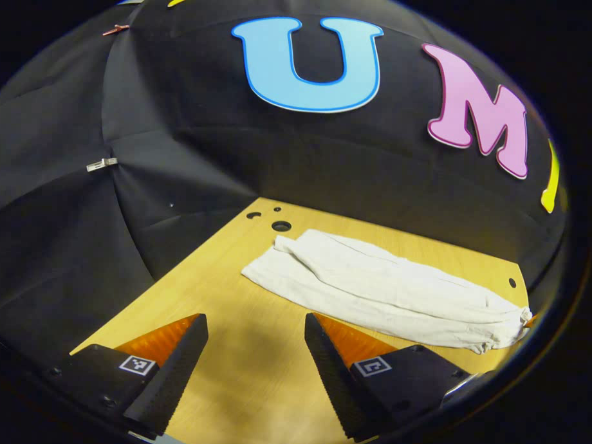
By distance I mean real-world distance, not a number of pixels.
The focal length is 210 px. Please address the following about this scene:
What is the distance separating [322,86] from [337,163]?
218 millimetres

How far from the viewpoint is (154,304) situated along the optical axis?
293 millimetres

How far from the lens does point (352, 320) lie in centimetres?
32.3

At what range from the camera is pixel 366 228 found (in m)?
0.596

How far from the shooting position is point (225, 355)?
0.787 ft

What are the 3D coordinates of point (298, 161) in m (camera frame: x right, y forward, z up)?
(0.012, 0.527, 0.180)

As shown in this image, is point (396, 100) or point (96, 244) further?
point (96, 244)

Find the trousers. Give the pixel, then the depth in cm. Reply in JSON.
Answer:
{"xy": [387, 289], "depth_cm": 38.6}

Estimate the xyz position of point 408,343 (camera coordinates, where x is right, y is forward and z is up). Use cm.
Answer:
(22.0, 27.3, -24.2)

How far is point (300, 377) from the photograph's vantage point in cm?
22.2

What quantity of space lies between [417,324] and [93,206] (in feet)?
3.022

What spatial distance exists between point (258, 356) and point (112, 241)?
0.637m

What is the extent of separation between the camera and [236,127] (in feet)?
1.584

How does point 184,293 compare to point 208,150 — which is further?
point 208,150

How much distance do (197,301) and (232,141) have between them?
476 mm

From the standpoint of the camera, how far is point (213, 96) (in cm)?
41.7

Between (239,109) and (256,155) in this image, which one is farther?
(256,155)

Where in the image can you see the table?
(232, 388)

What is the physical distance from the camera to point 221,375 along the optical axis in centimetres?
20.6
